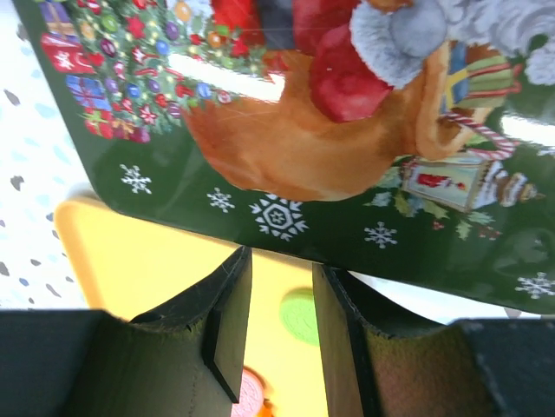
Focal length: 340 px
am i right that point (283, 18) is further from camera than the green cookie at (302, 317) No
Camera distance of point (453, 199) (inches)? 3.2
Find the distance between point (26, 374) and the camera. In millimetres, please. 31
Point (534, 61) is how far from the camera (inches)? 2.4
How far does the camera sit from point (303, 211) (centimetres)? 10.1
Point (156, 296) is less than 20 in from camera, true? Yes
